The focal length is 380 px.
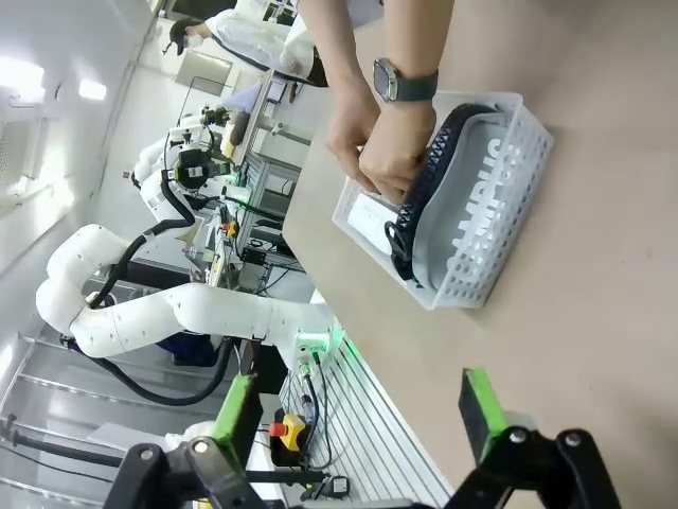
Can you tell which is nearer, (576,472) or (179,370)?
(576,472)

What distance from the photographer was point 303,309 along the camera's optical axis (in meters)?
0.952

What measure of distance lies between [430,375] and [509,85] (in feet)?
1.178

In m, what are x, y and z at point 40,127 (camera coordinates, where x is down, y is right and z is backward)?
(-1.115, -2.462, -2.320)

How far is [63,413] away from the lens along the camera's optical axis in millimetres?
2433

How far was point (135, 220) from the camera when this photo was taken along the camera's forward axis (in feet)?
16.656

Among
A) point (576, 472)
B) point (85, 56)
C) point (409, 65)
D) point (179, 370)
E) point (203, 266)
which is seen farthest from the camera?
point (179, 370)

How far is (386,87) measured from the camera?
0.333 m

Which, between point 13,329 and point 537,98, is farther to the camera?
point 13,329

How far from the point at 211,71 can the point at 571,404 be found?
5.673 metres

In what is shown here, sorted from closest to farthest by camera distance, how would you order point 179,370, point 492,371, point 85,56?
point 492,371, point 85,56, point 179,370

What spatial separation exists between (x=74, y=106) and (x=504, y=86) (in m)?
4.039

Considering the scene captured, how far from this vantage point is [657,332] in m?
0.207

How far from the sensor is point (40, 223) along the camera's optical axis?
2.880 meters

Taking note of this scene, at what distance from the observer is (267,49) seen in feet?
6.216

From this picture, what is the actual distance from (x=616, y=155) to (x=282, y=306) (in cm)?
78.4

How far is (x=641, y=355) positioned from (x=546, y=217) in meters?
0.160

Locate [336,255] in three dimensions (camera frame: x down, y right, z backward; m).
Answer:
(-0.014, -0.004, -0.714)

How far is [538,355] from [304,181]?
780 mm

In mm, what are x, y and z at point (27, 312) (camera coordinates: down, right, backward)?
(481, -3028, -2802)

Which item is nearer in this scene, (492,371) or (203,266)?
(492,371)

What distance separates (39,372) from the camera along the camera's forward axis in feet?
8.381

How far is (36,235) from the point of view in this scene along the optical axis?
2.825 metres
